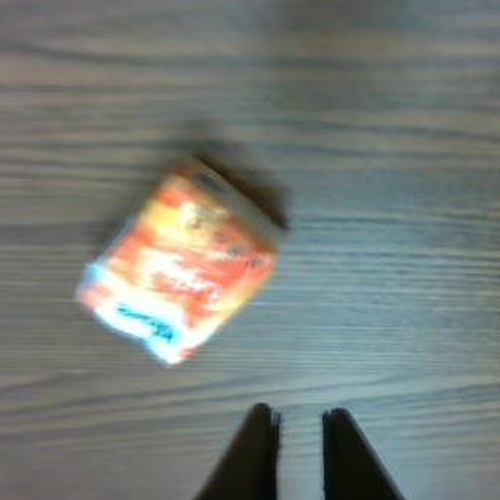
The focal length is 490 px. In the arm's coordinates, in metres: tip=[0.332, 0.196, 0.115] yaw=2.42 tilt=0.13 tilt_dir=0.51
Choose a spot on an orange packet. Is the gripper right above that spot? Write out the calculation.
Orange packet: at (184, 266)
Going straight down, the gripper lands at: (327, 189)
Offset right in the image ≈ -0.053 m
Offset up in the image ≈ -0.019 m
Image right, in the arm's axes = (cos(yaw), sin(yaw)) = (cos(2.42), sin(2.42)) = (-0.751, 0.661)
Image up, in the arm's axes = (-sin(yaw), cos(yaw)) = (-0.661, -0.751)
Move = offset right · image right + offset up · image up = -0.053 · (-0.751, 0.661) + (-0.019) · (-0.661, -0.751) = (0.052, -0.021) m
Target = tip + move = (0.332, 0.196) + (0.052, -0.021) = (0.384, 0.175) m
Length of the move = √(0.052² + (-0.021)²) = 0.056 m
Lined up (within 0.02 m)? 0.056 ≥ 0.02, so no
